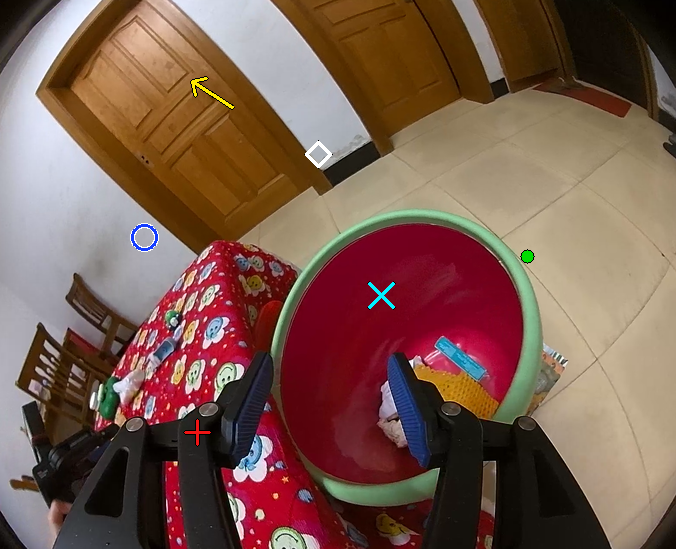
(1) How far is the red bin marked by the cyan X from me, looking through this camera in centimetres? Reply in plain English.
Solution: I'd estimate 31.4 cm.
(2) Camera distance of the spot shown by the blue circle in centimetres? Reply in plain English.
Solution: 141.8 cm or so.
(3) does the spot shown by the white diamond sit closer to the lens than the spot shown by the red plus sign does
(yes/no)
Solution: no
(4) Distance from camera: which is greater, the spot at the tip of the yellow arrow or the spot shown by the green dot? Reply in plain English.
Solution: That's the spot at the tip of the yellow arrow.
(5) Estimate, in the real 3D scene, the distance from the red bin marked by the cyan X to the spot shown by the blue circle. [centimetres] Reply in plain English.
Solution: Roughly 175.3 cm in a straight line.
